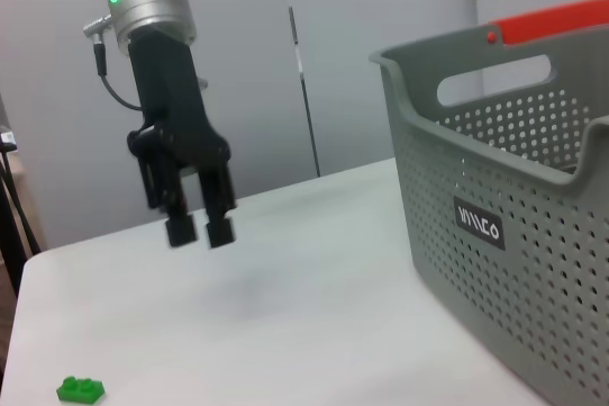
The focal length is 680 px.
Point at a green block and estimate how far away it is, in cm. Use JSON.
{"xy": [81, 391], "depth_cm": 50.4}
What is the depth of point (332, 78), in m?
0.961
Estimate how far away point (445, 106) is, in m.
0.604
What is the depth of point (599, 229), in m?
0.325
